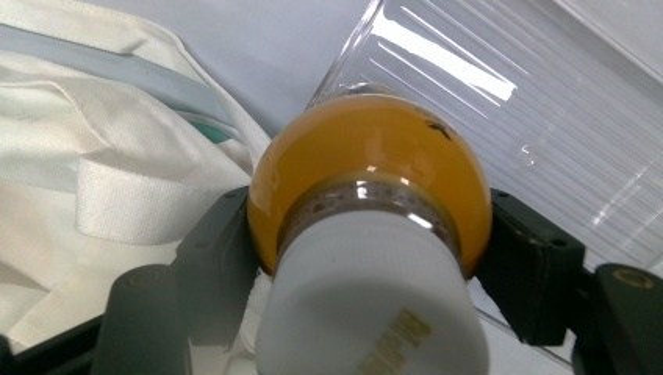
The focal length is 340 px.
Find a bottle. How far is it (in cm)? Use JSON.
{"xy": [369, 197], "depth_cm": 6.9}
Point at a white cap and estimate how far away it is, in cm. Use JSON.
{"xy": [371, 314], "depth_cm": 5.3}
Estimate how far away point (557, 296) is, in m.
0.073
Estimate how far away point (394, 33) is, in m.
0.194
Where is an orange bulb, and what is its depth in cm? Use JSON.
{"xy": [366, 136], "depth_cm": 7.5}
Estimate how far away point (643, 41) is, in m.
0.190
